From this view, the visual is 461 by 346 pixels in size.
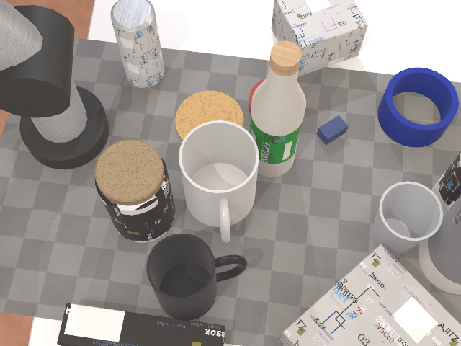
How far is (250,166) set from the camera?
2.541ft

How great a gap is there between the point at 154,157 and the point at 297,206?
0.702 feet

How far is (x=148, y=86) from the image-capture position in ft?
2.829

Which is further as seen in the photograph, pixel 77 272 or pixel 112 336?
pixel 77 272

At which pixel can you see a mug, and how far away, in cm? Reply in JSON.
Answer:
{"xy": [219, 169], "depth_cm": 81.6}

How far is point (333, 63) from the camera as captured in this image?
0.881 m

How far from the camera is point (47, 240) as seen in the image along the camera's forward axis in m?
0.781

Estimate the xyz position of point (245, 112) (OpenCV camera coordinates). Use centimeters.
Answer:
(2.1, -8.2, 85.4)

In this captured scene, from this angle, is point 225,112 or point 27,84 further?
point 225,112

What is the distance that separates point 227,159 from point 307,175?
105 millimetres

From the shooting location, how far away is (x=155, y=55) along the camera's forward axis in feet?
2.660

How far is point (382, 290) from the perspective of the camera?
0.697m

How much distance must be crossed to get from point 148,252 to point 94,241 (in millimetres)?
67

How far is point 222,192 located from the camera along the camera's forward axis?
68.6 centimetres

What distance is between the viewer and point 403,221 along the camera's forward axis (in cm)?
78.5

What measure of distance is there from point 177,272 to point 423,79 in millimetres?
405

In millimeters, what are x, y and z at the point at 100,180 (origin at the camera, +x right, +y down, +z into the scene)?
(-136, 8, 665)
